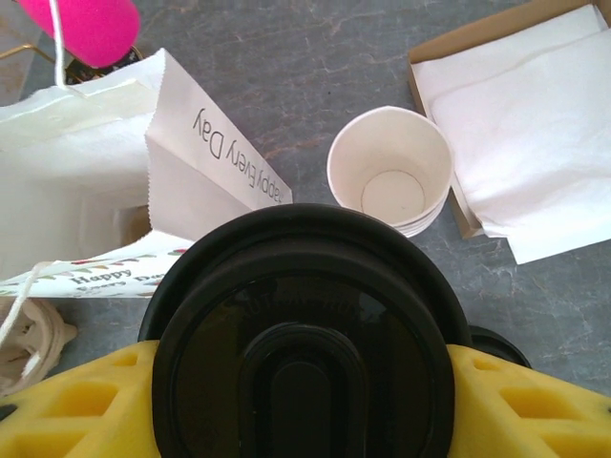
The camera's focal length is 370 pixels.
Do you think the spot at <406, 267> or the spot at <179, 222> is closer to the camera?
Answer:
the spot at <406, 267>
